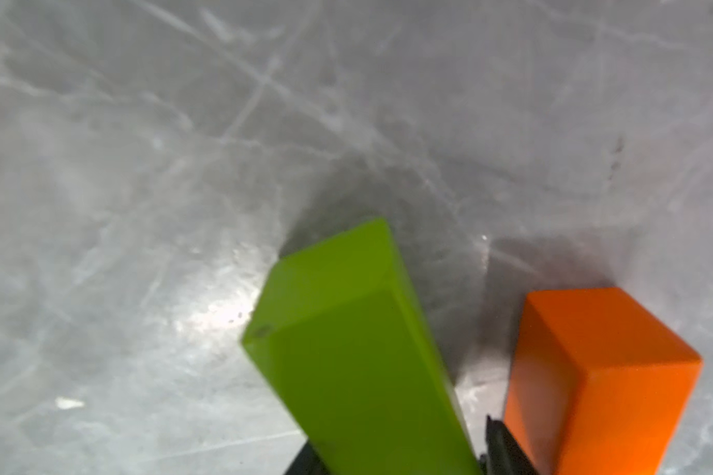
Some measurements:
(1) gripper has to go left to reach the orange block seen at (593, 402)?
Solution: Nope
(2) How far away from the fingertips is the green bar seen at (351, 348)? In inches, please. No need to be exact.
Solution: 2 in
